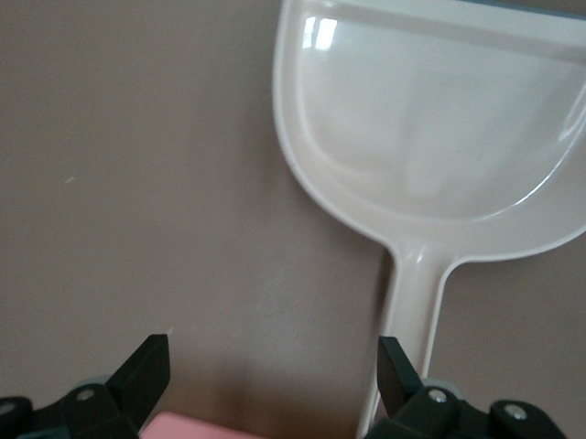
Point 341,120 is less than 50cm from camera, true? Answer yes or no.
yes
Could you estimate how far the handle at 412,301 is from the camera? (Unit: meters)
0.236m or so.
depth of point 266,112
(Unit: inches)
10.6in.
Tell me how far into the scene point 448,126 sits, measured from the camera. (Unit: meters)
Roughly 0.254m from the viewpoint.
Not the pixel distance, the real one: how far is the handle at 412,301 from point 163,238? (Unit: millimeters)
I get 200mm.
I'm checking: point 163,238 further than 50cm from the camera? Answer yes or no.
no
